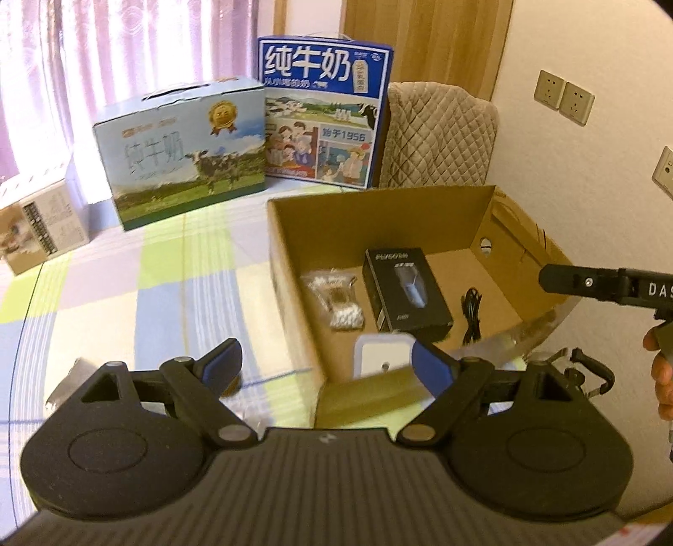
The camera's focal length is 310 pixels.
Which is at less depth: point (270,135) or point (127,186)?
point (127,186)
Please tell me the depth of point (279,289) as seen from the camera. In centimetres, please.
32.6
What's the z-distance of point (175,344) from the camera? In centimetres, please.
33.4
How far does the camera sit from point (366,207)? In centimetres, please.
37.1
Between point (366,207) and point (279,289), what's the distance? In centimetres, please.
14.3
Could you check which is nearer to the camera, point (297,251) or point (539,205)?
point (297,251)
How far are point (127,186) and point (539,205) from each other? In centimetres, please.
94.5
